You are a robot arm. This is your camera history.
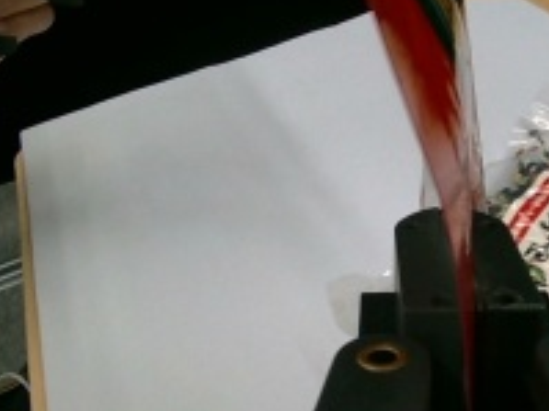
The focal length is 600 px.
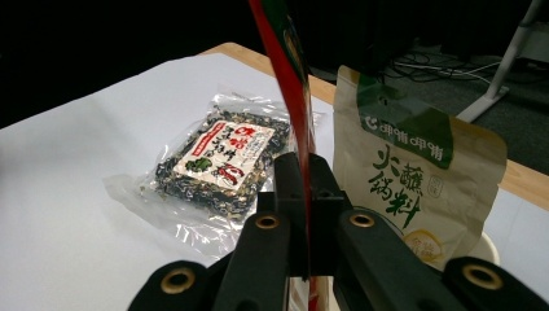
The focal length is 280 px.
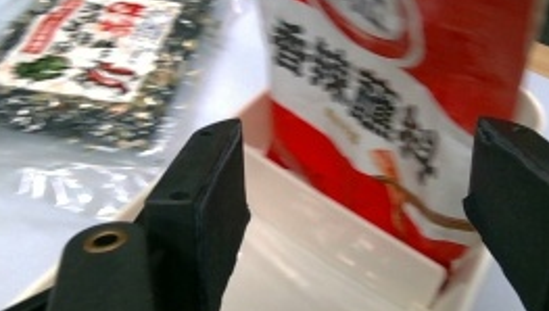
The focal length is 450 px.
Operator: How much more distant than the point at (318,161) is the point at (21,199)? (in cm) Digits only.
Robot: 5.1
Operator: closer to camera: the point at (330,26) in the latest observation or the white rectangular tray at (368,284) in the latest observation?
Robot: point at (330,26) in the latest observation
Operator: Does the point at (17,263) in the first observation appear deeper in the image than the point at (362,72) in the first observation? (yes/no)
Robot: Yes
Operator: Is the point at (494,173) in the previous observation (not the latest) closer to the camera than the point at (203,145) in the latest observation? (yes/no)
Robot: No
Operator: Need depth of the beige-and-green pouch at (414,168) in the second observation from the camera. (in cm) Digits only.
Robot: 19.5
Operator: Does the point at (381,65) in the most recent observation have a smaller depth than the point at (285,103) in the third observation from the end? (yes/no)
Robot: Yes
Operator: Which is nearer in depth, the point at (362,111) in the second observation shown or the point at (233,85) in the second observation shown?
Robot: point at (362,111) in the second observation shown
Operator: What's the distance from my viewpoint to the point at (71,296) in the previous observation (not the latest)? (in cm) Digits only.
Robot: 28.3
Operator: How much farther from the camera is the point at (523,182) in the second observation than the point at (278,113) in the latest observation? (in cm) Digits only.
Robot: 8.8
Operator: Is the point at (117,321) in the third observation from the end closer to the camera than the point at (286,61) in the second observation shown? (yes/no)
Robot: No
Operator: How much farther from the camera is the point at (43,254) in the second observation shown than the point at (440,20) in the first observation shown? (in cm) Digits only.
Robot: 25.1
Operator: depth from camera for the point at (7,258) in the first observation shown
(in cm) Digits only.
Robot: 157.2
